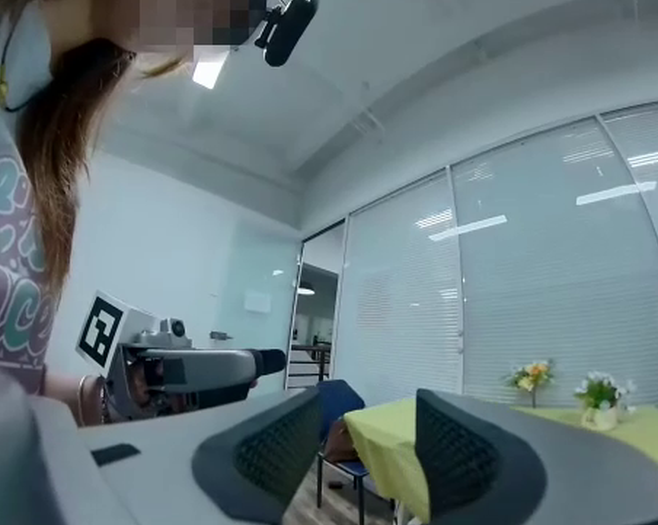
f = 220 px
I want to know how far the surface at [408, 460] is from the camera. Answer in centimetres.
49.9

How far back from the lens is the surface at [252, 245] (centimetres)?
259.4

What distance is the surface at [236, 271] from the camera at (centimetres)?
240.2

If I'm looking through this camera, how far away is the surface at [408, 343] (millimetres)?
1288

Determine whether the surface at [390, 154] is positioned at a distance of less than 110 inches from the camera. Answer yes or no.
yes

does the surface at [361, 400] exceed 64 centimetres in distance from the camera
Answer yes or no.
yes

